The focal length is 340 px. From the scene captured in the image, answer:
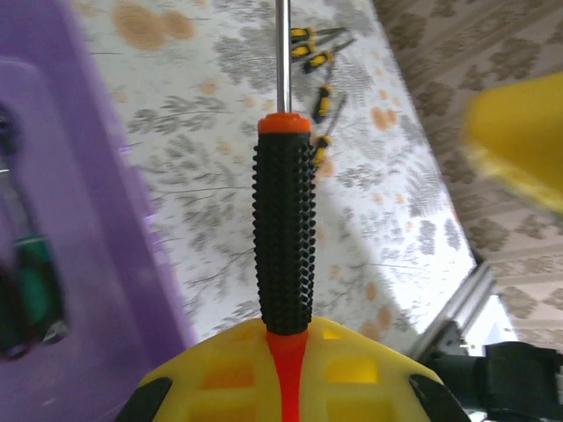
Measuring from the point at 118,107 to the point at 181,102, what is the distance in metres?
0.059

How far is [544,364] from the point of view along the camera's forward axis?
0.342 meters

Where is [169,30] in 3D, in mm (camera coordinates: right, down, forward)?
(-110, -174, 326)

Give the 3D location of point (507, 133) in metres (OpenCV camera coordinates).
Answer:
(0.068, -0.024, 0.103)

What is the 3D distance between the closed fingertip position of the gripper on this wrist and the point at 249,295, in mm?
223

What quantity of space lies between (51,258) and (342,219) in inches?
11.90

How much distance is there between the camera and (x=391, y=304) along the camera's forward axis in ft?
1.444

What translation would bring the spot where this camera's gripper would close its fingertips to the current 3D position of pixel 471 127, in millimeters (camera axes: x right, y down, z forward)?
(57, -61, 13)

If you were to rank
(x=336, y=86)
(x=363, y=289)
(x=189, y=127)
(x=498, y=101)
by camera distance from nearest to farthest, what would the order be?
(x=498, y=101) → (x=189, y=127) → (x=363, y=289) → (x=336, y=86)

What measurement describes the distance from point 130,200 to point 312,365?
0.526ft

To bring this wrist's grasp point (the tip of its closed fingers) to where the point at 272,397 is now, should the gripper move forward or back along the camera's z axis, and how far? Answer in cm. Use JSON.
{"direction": "back", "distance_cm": 3.5}

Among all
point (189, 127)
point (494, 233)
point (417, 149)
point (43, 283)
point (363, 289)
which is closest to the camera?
point (43, 283)

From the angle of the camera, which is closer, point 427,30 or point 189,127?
point 189,127

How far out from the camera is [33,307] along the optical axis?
19.5cm

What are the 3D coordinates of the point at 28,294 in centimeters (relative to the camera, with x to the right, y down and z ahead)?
(-14.7, 4.7, 19.4)

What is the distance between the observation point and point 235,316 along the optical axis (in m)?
0.296

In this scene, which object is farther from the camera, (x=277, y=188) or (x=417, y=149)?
(x=417, y=149)

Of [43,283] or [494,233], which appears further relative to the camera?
[494,233]

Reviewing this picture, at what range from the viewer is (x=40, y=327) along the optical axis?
0.643 ft

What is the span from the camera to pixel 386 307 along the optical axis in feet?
1.419

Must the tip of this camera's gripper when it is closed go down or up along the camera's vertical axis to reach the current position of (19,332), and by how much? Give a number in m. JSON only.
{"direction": "down", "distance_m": 0.033}

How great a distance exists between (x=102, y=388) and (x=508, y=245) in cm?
67.3

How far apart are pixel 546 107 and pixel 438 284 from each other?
479mm

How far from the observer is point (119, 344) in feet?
0.767

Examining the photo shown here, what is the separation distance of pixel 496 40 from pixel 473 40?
36mm

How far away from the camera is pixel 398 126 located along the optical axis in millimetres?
573

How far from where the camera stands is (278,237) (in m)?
0.070
